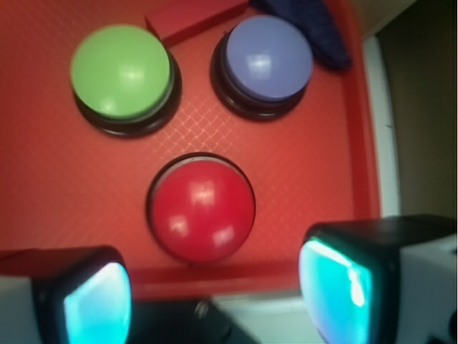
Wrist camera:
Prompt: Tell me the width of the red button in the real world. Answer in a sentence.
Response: In reality, the red button is 75mm wide.

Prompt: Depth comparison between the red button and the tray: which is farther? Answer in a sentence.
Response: Out of the red button and the tray, the one further from the camera is the tray.

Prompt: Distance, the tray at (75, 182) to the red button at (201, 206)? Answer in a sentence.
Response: From the tray at (75, 182) to the red button at (201, 206) it is 108mm.

